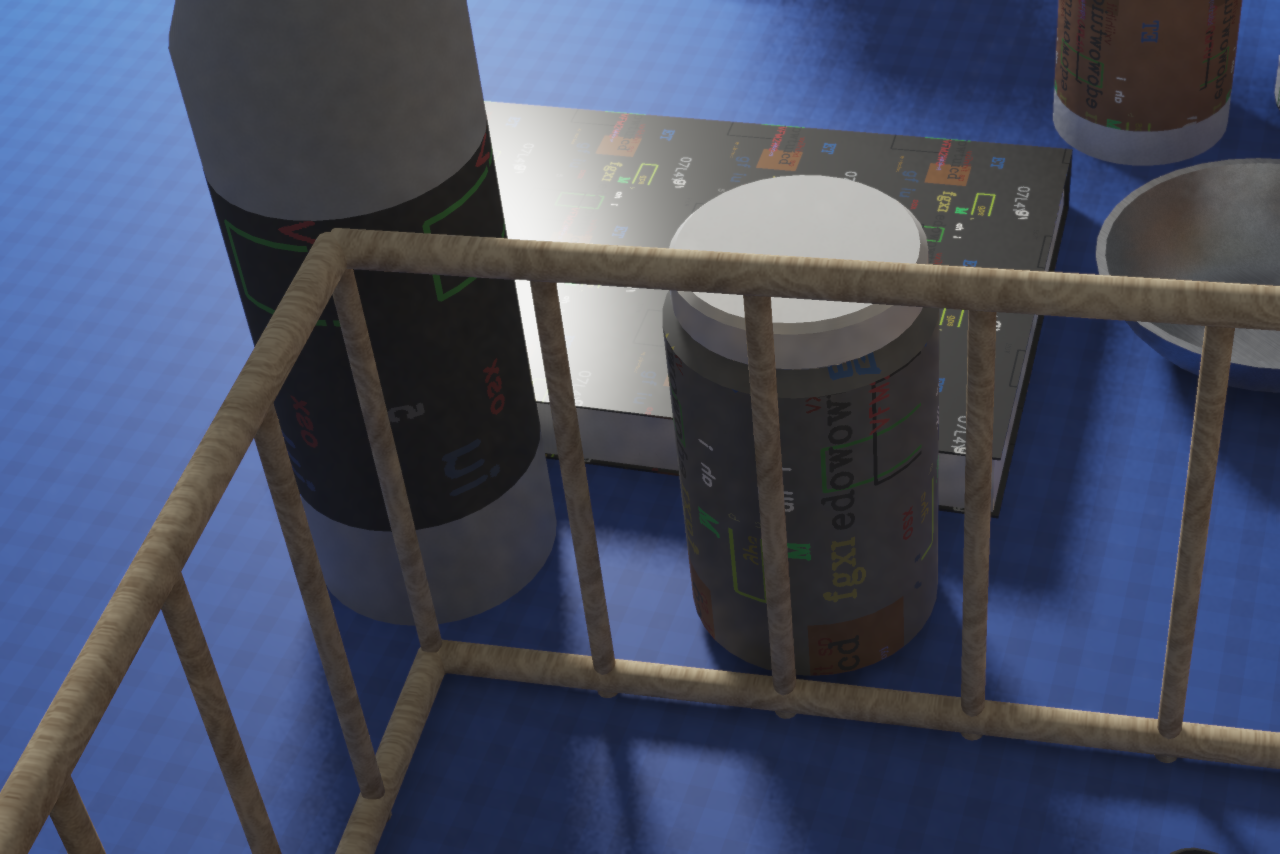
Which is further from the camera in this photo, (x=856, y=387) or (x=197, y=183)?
(x=197, y=183)

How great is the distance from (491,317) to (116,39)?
41.4 cm

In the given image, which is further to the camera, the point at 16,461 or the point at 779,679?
the point at 16,461

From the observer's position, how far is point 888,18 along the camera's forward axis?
833 mm

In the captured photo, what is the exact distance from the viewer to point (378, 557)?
580 millimetres

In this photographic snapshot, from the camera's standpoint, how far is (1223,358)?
0.440 meters

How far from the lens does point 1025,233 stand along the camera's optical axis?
2.205 feet

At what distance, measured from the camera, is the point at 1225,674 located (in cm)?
55.4

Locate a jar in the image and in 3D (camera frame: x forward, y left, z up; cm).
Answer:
[828,431], at (49.9, -4.7, -0.1)

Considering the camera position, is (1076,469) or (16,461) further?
(16,461)

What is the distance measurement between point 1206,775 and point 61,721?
306 mm

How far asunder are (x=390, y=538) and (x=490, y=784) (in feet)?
0.253

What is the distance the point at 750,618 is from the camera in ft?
1.814

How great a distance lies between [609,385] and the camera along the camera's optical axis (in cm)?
63.4

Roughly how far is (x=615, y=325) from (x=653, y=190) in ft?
0.252

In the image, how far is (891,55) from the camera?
81.1 centimetres

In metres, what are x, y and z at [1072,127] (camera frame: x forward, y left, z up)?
(0.746, -0.162, 0.112)

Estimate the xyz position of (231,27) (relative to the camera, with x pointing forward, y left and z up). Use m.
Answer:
(0.473, 0.097, 0.095)
